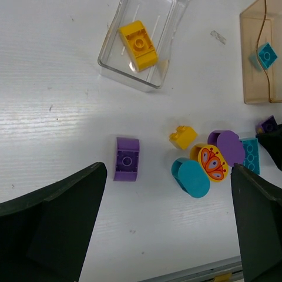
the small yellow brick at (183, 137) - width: 3.6 centimeters.
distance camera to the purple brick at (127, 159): 32.0 centimeters.
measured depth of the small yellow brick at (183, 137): 33.5 centimeters.
